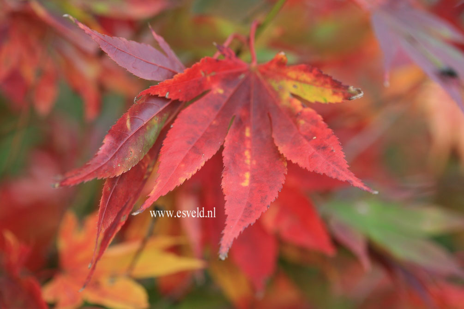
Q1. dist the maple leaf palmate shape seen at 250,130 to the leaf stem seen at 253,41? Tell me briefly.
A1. Just about 3.6 cm.

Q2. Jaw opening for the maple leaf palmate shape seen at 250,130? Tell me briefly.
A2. Around 6.6 cm, I'd say.

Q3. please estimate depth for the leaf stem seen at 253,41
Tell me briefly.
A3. That's 19.0 cm.

